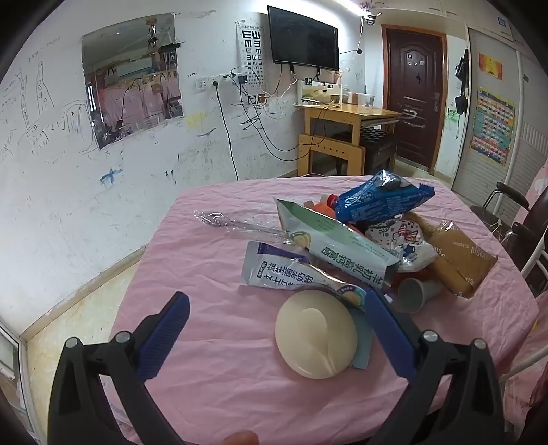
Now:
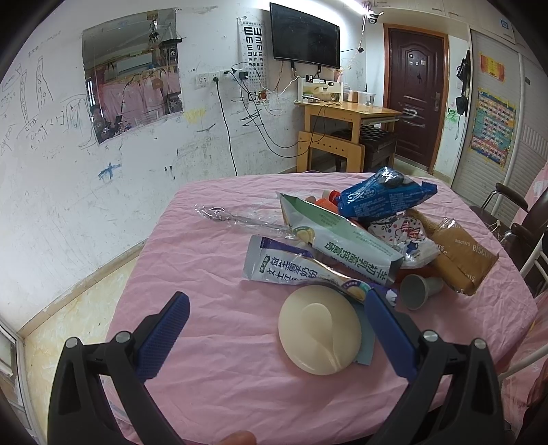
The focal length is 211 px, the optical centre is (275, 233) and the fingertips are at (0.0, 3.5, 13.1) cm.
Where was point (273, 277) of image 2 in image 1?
[270, 282]
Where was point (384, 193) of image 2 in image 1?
[381, 197]
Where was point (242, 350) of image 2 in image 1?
[240, 354]
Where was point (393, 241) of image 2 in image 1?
[389, 245]
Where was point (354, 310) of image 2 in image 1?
[350, 315]
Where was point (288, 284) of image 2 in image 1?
[286, 289]
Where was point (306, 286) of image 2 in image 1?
[303, 291]
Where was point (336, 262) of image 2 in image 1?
[333, 267]
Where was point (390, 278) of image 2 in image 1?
[387, 282]
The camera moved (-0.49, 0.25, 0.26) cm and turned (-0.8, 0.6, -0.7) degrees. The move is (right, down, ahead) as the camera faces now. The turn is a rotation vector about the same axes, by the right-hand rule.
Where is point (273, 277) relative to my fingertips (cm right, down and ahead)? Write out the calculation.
Same point in image 1: (270, 282)
Lens distortion: small
With the camera's turn undone = (270, 282) rotated by (0.8, -0.6, 0.7) degrees = (267, 279)
Disparity in x = 267 − 273 = -6 px, too small to triangulate
Estimated depth ≈ 19.0 cm
Right of the camera = (x − centre x) × depth ÷ focal length = (273 − 275) × 19.0 ÷ 211 = -0.2 cm
Down from the camera = (y − centre y) × depth ÷ focal length = (277 − 233) × 19.0 ÷ 211 = 4.0 cm
Offset = (right, down, depth) − fingertips = (-0.2, 4.0, 19.0) − (0.0, 3.5, 13.1) = (-0.2, 0.5, 5.9) cm
Between the fingers? no
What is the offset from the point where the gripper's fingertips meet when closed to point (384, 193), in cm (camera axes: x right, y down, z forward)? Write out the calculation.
Same point in image 1: (381, 197)
Lens distortion: too large to triangulate
Estimated depth ≈ 20.2 cm
Right of the camera ≈ 11.7 cm
Down from the camera ≈ -4.3 cm
Offset = (right, down, depth) − fingertips = (11.7, -4.3, 20.2) − (0.0, 3.5, 13.1) = (11.7, -7.8, 7.1) cm
Between the fingers? no
